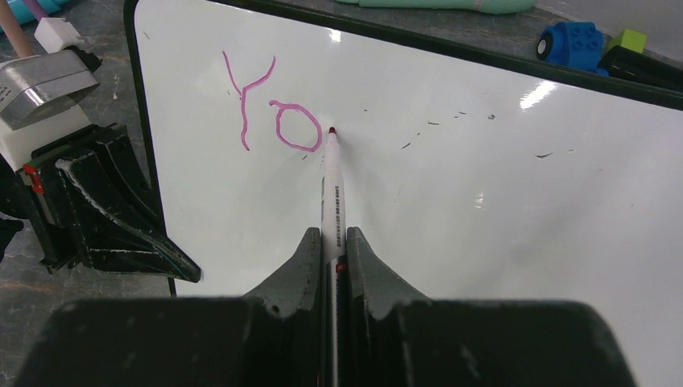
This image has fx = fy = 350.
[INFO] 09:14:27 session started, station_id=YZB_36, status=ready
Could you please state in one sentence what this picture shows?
The picture shows a gripper holding a marker to a whiteboard that bears some pink handwriting.
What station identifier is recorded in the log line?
YZB_36
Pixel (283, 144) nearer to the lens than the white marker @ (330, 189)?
no
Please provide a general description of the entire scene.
A dark gripper holds a white marker against a dark-edged whiteboard, on which pink letters have been written. A black clamp-like device with a metallic part stands at the left edge of the board. Several other objects, including a blue toy-like item with a wheel, lie on the grey surface beyond the board.
